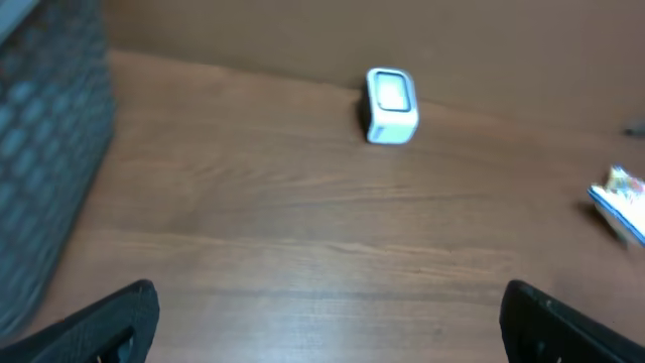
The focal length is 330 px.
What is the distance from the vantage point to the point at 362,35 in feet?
2.057

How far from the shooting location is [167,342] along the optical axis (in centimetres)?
35.4

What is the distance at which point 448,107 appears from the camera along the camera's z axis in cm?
76.1

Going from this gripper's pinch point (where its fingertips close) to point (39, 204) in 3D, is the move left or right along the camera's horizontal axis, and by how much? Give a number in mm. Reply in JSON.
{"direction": "left", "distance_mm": 256}

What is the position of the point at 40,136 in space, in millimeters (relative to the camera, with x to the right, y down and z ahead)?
(-244, -40, 279)

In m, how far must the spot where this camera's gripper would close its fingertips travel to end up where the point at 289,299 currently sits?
0.340

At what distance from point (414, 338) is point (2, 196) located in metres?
0.442

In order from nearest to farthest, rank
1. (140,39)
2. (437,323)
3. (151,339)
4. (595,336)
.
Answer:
1. (595,336)
2. (151,339)
3. (437,323)
4. (140,39)

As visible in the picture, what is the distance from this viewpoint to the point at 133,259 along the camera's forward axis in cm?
39.5

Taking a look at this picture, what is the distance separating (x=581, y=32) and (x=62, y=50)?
2.794 feet

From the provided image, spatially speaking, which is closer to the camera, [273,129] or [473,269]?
[473,269]

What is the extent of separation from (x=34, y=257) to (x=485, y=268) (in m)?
0.567

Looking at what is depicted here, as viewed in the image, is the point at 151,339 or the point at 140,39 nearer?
the point at 151,339

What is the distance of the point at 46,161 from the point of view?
0.964 feet

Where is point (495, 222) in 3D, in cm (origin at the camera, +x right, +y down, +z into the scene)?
(30.4, 7.0, 57.9)

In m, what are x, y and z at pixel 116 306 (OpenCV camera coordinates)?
(-0.049, 0.029, 0.077)

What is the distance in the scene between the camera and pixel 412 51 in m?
0.660

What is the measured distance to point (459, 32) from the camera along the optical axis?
63.4cm

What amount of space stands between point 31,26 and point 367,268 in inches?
16.99

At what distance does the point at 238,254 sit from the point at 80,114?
0.790 ft

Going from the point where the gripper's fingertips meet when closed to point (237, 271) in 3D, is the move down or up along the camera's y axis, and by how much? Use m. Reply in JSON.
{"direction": "down", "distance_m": 0.080}

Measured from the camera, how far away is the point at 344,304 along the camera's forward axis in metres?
0.427

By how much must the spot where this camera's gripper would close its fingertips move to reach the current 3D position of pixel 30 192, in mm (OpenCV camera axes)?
(-248, -26, 179)

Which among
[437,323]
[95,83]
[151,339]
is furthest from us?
[437,323]

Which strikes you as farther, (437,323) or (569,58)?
(569,58)

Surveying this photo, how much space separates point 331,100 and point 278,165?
0.213 m

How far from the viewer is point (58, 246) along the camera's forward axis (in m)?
0.347
